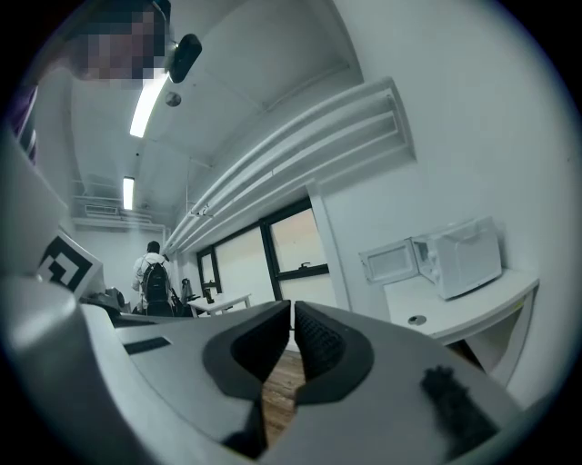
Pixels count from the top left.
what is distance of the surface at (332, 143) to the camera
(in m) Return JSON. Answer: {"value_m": 1.118}
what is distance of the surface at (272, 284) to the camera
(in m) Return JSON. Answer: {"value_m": 1.825}
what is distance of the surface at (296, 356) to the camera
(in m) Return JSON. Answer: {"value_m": 1.181}
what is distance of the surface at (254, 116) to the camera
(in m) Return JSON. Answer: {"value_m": 1.662}
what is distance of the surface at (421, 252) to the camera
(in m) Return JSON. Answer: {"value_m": 0.653}
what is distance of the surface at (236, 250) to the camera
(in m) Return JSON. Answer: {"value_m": 2.354}
